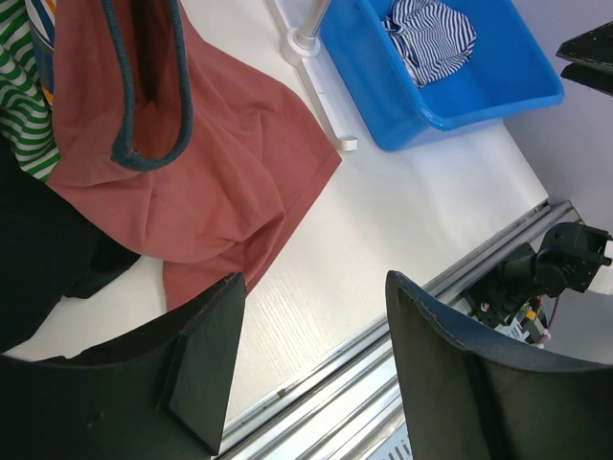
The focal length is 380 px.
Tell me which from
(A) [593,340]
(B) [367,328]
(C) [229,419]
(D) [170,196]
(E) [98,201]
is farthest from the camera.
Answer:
(A) [593,340]

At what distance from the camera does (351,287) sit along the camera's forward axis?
1.582 feet

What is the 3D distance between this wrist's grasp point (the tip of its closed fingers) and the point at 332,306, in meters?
0.32

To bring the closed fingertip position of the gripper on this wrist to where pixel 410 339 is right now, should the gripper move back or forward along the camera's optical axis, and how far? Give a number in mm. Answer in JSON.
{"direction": "back", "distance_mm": 42}

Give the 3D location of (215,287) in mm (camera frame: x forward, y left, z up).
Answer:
(120, 31, -18)

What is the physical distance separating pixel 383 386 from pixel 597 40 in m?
0.41

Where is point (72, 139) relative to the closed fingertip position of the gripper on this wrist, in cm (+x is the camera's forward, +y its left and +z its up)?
(9.6, 15.9, 8.0)

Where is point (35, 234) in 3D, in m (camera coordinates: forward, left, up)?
(0.287, 0.214, -0.003)

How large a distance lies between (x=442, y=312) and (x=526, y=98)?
760mm

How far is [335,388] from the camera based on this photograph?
0.43 metres

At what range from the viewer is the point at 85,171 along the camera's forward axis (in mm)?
240

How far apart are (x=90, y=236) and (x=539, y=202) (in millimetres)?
770

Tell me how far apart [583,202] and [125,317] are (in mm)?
842

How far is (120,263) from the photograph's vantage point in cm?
34.3

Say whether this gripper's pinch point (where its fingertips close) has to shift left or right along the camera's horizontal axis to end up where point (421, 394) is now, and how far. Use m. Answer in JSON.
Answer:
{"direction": "right", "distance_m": 0.028}

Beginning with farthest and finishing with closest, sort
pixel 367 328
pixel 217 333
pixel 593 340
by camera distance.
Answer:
pixel 593 340 → pixel 367 328 → pixel 217 333

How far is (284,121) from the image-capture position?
0.51 m

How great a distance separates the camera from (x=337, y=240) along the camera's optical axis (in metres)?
0.50

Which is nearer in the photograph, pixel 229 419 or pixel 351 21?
pixel 229 419

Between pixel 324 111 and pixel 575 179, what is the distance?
555mm

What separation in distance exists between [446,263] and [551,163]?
0.39 m

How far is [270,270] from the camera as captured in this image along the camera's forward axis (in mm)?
441

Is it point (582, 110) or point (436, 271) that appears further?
point (582, 110)

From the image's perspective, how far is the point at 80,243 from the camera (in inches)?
11.88

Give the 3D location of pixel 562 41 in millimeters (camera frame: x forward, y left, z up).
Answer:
(674, -458, 344)

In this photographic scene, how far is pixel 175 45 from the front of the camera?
20.7 centimetres

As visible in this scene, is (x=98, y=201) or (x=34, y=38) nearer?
(x=34, y=38)
